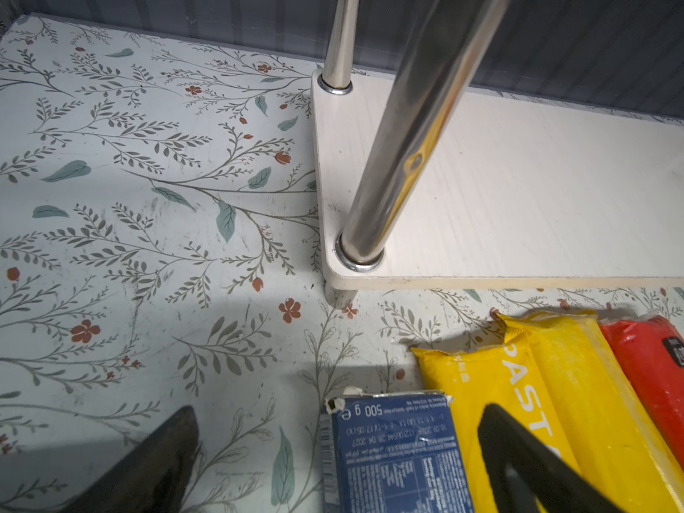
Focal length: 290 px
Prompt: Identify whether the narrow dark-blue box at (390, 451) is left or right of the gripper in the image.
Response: right

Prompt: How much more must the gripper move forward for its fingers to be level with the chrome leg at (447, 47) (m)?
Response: 0.030 metres

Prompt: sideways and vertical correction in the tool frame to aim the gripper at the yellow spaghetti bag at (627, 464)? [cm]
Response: right 17.9 centimetres and down 9.9 centimetres

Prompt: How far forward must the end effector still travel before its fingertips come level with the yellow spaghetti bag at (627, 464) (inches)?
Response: 1.6 inches

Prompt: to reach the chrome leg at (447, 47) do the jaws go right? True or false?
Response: true

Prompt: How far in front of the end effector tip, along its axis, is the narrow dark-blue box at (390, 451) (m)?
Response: 0.029 metres

